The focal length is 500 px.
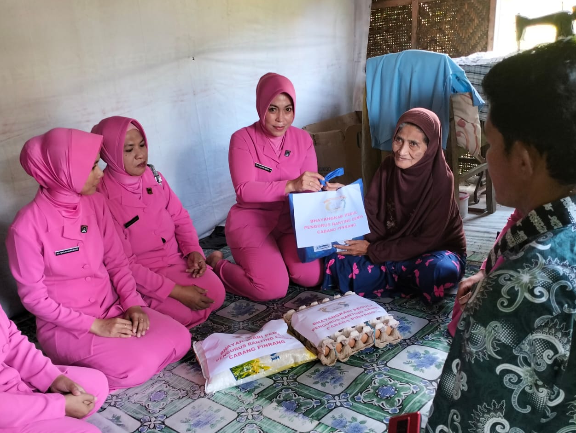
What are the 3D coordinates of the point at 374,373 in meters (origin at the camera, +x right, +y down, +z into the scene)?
(0.31, 0.57, 1.80)

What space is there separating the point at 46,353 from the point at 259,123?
1.45 meters

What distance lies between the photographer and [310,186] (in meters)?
2.31

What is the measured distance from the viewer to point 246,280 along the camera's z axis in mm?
2464

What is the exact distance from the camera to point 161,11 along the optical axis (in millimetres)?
3015

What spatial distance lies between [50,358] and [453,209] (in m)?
1.85

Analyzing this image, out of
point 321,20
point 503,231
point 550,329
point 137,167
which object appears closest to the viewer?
point 550,329

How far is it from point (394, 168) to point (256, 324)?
101 centimetres

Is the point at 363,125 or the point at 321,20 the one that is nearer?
the point at 363,125

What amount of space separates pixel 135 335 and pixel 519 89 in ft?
5.35

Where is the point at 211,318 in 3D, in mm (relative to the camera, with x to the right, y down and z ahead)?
(-366, 484, 2339)

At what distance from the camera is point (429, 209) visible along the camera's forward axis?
2339 mm

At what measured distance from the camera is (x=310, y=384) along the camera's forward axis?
1763 mm

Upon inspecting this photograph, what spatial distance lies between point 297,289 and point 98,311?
1.02 meters

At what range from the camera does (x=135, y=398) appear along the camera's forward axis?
178cm

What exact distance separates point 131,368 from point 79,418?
0.94 ft

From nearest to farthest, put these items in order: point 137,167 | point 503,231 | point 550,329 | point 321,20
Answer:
point 550,329, point 503,231, point 137,167, point 321,20

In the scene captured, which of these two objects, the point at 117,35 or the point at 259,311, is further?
the point at 117,35

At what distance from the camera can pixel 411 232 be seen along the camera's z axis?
2.39m

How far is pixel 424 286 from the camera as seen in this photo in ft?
7.33

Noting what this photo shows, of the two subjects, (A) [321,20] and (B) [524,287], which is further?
(A) [321,20]

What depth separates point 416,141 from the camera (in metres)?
2.28

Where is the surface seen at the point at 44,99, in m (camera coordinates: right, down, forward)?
(-1.24, -0.59, 2.51)
